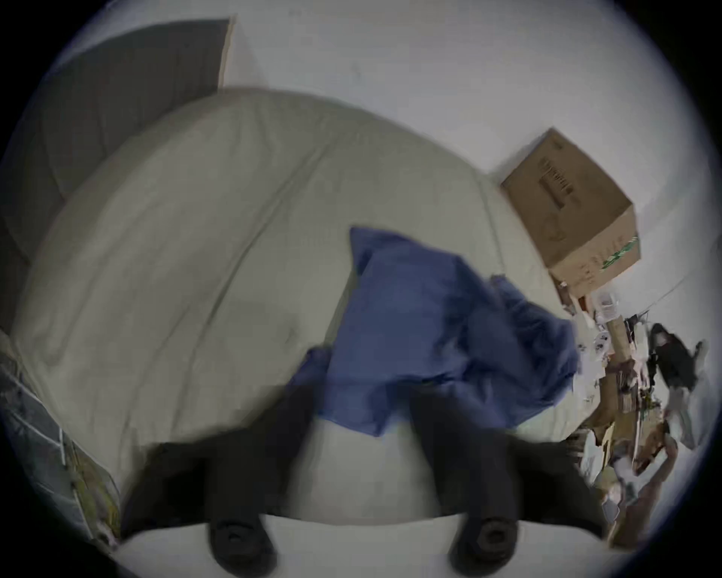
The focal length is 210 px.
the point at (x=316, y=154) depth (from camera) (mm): 343
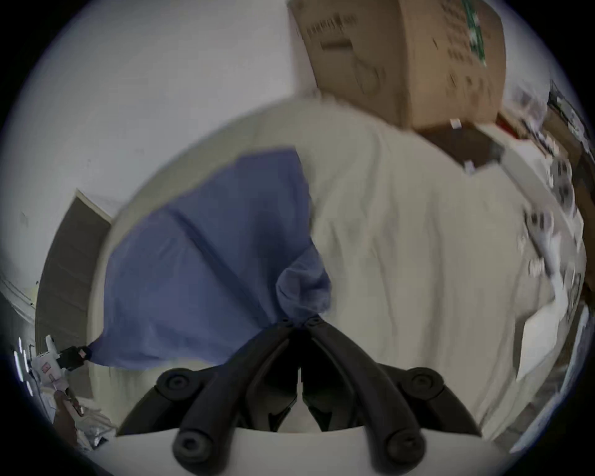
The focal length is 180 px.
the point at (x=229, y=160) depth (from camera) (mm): 392
